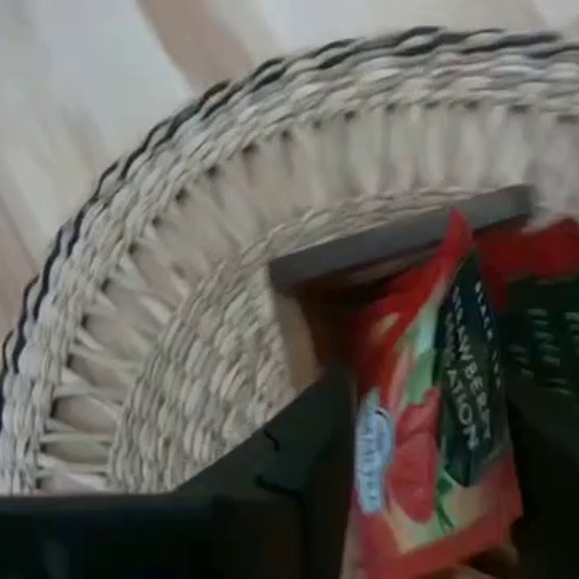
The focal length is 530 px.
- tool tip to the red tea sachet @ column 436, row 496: 2.9 centimeters
